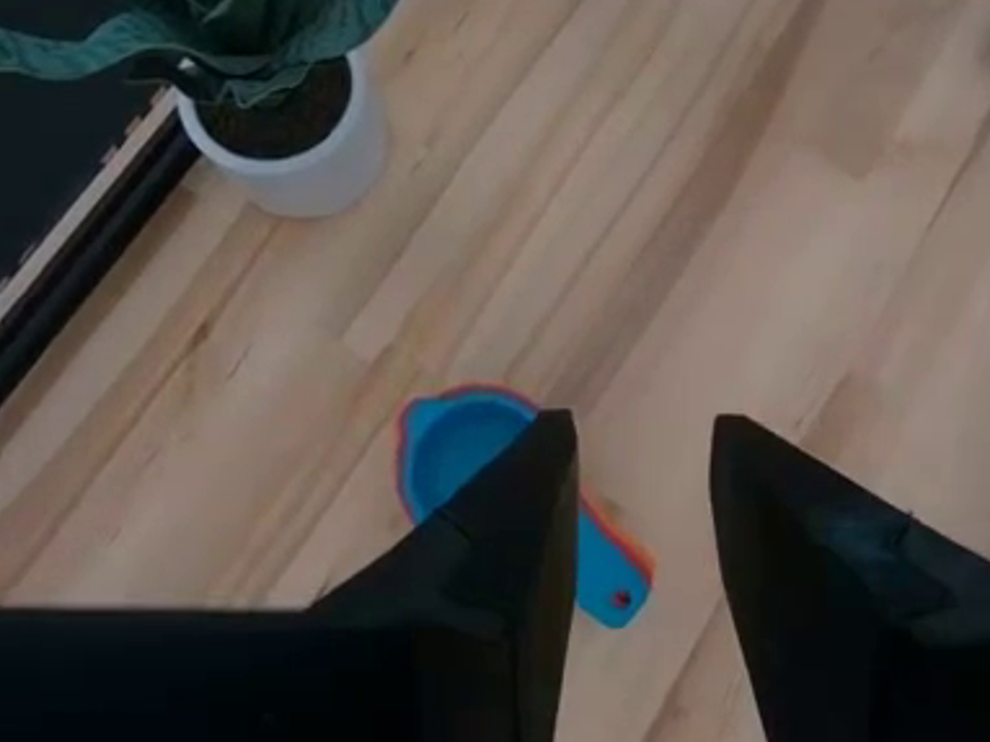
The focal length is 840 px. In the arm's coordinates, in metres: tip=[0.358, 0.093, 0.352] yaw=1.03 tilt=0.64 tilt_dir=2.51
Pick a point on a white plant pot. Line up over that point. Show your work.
White plant pot: at (311, 182)
Spot straight below the gripper: (560, 541)
Gap right in the image ≈ -0.134 m
Gap up in the image ≈ 0.180 m
Image right, in the arm's axes = (cos(yaw), sin(yaw)) = (cos(1.03), sin(1.03)) = (0.515, 0.857)
Image up, in the arm's axes = (-sin(yaw), cos(yaw)) = (-0.857, 0.515)
Move = gap right × image right + gap up × image up = -0.134 × (0.515, 0.857) + 0.180 × (-0.857, 0.515) = (-0.223, -0.022) m
New position = tip + move = (0.358, 0.093) + (-0.223, -0.022) = (0.135, 0.071) m
Distance to move = √((-0.223)² + (-0.022)²) = 0.224 m
Lined up before the move (within 0.02 m)? 0.224 ≥ 0.02, so no
